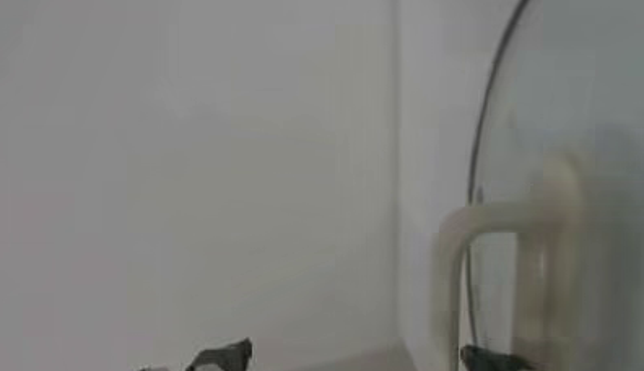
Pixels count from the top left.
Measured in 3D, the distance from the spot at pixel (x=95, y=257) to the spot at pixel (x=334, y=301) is 24.8 centimetres.
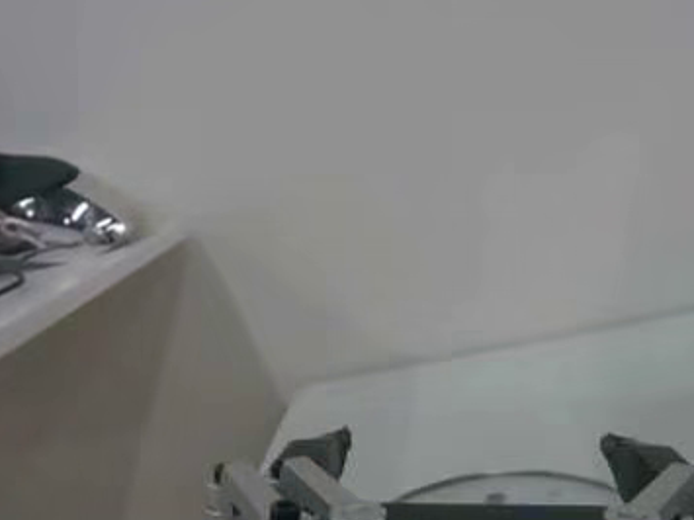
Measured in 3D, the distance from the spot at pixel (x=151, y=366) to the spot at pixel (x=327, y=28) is 41.4 centimetres.
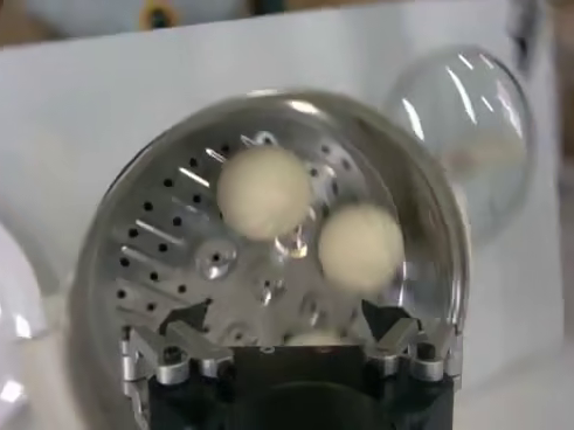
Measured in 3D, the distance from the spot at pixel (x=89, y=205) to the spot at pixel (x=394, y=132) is 31.6 centimetres.
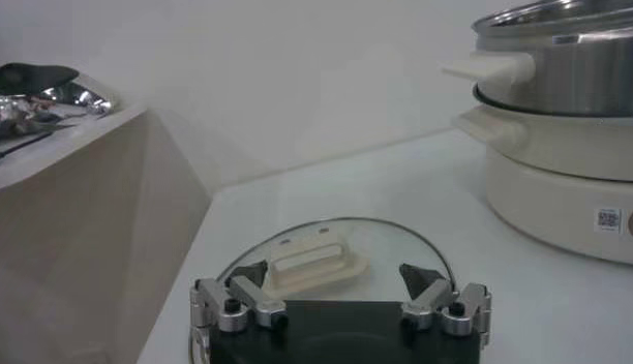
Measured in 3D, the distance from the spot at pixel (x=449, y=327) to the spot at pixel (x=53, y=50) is 74.6 centimetres.
